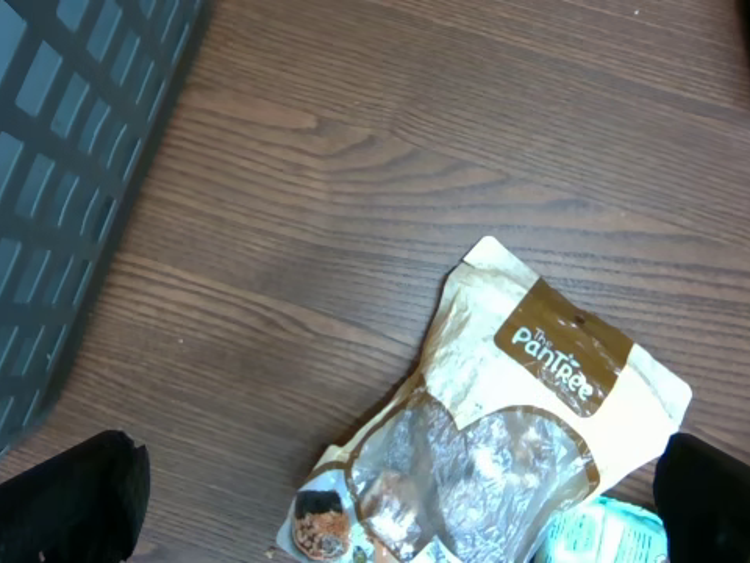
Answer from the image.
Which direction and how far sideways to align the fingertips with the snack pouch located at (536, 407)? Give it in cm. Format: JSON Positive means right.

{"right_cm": 8.6}

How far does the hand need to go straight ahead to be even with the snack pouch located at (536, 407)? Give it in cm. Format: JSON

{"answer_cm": 15.5}

